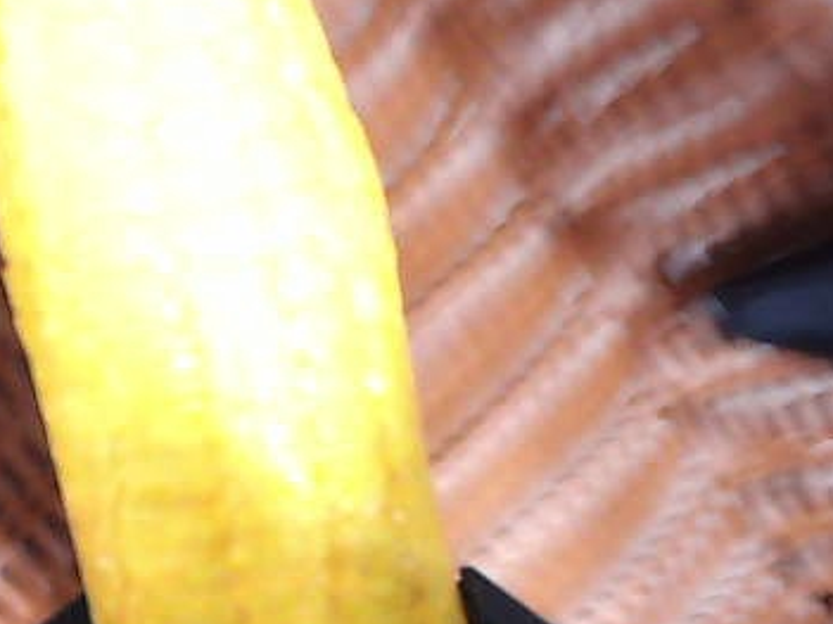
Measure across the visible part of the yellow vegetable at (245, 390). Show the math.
Real span ≈ 3.5 cm
Opposite edges: (47, 428), (408, 360)
Apparent span = sqrt((408 - 47)^2 + (428 - 360)^2) = 367 px
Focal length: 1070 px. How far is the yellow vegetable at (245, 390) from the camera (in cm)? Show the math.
Depth = focal length * real span / apparent span = 1070 * 3.5 / 367 = 10.2 cm
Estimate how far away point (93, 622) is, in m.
0.104
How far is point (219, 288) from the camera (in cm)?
9.5
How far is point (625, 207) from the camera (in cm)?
20.8
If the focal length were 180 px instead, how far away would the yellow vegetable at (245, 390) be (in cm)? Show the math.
Depth = focal length * real span / apparent span = 180 * 3.5 / 367 = 1.7 cm
